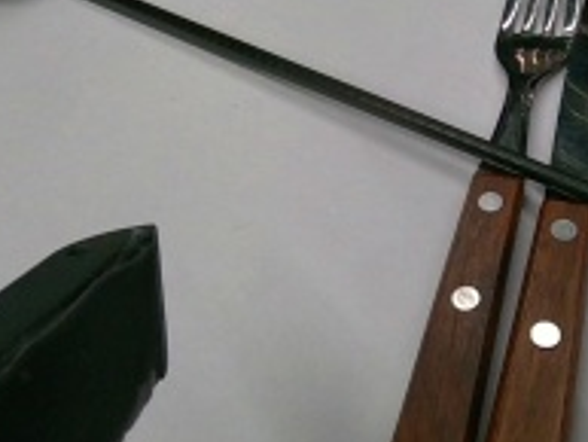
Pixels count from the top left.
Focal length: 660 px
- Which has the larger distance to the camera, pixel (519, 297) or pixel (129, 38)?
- Pixel (129, 38)
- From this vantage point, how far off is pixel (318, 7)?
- About 23.1 cm
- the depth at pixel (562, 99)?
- About 17.0 cm
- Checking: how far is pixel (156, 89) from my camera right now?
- About 22.1 cm
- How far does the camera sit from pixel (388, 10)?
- About 22.0 cm
